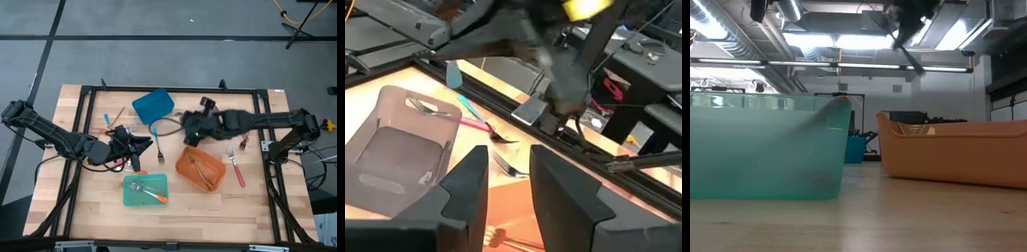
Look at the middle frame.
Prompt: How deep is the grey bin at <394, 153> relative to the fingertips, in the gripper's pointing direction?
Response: The grey bin at <394, 153> is 34.1 cm ahead.

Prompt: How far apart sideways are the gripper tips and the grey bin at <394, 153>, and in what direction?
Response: Something like 14.6 cm to the left.

